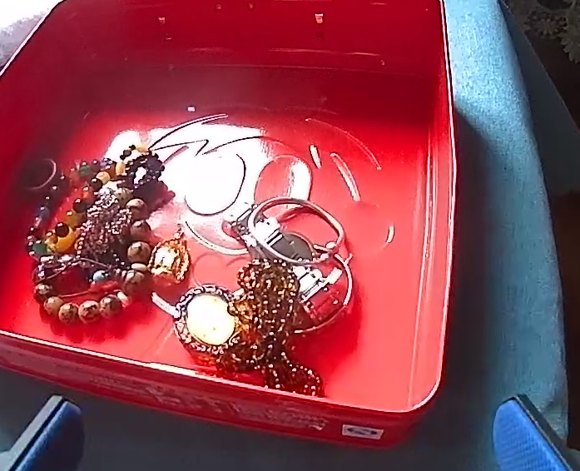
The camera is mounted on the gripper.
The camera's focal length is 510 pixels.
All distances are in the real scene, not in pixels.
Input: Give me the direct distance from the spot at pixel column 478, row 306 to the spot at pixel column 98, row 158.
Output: approx 23.5 centimeters
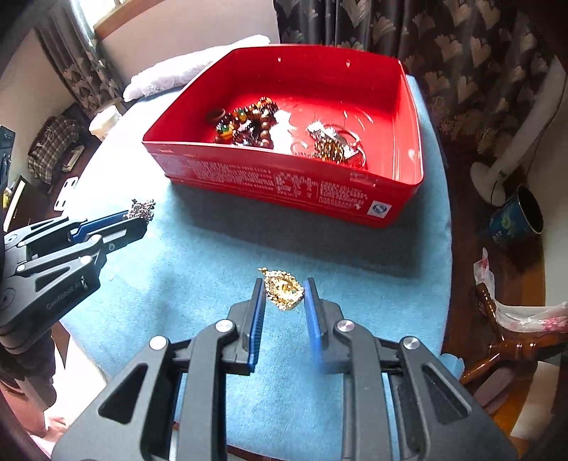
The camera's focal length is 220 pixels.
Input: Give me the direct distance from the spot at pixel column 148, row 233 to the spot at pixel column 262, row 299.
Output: approx 17.1 centimeters
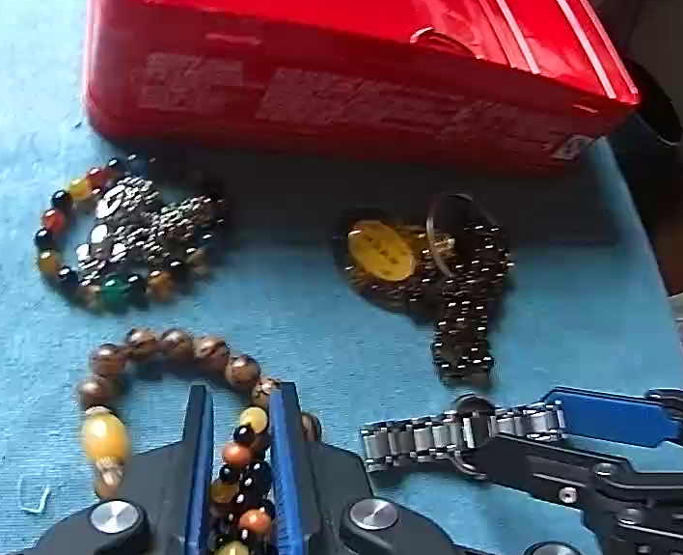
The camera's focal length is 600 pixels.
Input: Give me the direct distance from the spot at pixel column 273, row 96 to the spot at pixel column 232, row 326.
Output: approx 8.2 centimeters
